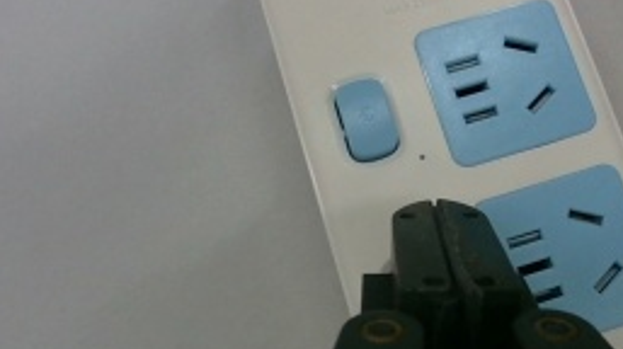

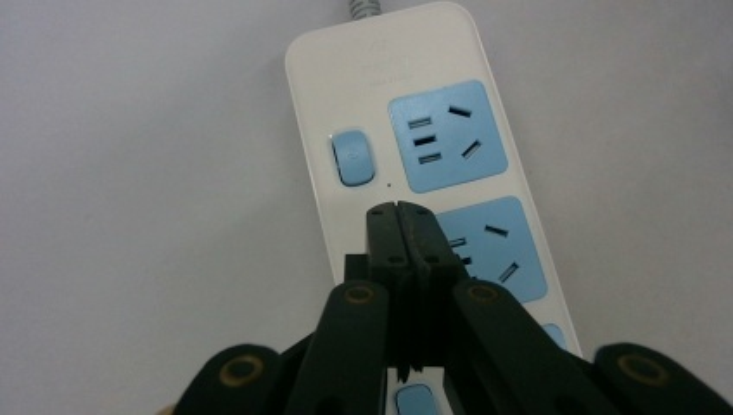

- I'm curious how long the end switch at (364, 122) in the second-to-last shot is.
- 0.019 m
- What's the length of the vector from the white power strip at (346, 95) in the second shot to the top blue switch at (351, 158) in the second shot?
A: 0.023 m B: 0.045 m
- A
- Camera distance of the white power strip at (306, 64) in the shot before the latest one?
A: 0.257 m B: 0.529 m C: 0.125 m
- C
